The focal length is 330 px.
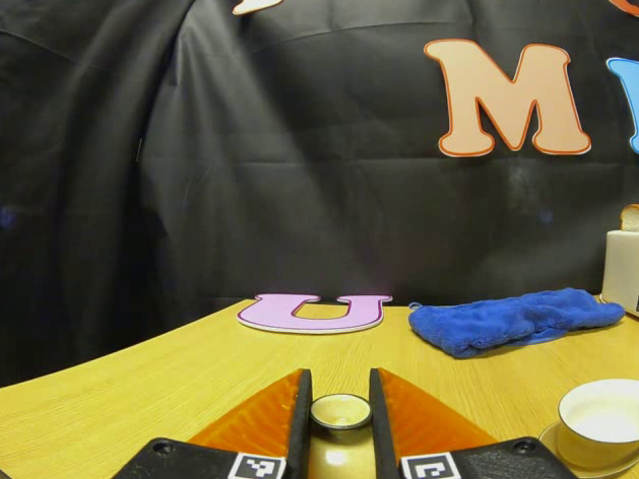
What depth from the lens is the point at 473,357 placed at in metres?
0.380

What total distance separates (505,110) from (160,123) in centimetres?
92.8

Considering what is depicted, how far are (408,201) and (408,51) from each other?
0.443 metres

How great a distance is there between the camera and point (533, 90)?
577mm

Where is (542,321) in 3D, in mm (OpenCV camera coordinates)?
(335, 147, 394)

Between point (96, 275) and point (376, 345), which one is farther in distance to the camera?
point (96, 275)

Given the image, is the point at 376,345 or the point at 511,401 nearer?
the point at 511,401

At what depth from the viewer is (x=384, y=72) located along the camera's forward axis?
702 mm

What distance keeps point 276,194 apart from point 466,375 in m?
0.658

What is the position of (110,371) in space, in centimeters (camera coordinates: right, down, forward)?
(-25.6, 18.2, 30.3)

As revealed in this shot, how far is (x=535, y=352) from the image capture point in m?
0.354

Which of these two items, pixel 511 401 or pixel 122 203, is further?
pixel 122 203

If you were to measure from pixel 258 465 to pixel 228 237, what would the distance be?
81.5cm

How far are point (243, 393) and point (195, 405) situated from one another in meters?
0.055

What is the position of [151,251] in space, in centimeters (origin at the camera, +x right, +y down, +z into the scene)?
(-47.7, 4.1, 83.5)

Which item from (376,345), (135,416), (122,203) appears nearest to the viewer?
(135,416)

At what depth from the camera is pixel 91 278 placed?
0.679m

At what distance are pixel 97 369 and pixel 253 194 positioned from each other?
0.631 meters

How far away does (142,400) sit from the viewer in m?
0.253

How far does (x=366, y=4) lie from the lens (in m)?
0.699

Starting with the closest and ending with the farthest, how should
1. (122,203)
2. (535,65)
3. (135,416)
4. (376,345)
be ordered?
(135,416)
(376,345)
(535,65)
(122,203)

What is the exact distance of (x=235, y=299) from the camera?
2.758ft

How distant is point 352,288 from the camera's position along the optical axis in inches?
31.83
